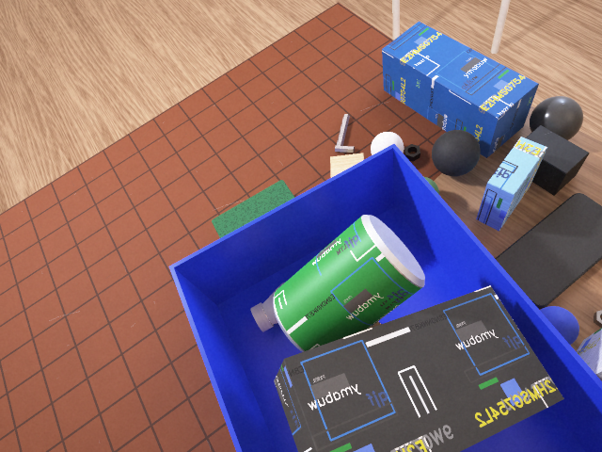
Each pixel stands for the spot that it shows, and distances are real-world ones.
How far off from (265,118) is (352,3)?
163.9cm

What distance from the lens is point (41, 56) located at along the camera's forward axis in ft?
7.631

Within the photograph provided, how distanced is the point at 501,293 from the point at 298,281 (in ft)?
0.592

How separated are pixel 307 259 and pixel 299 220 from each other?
81 mm

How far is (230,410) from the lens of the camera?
358 mm

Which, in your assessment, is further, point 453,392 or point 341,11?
point 341,11

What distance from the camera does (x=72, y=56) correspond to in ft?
7.422

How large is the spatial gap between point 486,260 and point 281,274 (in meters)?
0.243

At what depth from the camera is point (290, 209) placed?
1.440 feet

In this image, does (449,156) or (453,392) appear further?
(449,156)

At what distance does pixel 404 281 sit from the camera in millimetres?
313

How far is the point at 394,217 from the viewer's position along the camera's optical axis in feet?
1.747

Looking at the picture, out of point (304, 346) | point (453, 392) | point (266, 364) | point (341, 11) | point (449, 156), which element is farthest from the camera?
point (341, 11)

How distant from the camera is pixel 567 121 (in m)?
0.496

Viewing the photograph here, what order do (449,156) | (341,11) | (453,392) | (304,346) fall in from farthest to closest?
(341,11) > (449,156) > (304,346) > (453,392)

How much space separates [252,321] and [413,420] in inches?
10.17

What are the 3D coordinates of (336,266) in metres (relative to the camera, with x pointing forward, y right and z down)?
(0.327, 0.027, 0.031)

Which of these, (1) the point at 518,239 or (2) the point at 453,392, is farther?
(1) the point at 518,239

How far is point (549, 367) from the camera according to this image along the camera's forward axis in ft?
1.188

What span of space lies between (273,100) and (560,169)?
41.2 centimetres

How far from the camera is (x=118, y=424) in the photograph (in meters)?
0.480

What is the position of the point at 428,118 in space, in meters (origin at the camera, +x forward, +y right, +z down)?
(0.594, 0.177, -0.150)

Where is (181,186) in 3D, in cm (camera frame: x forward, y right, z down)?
(63.0, -17.6, -5.7)
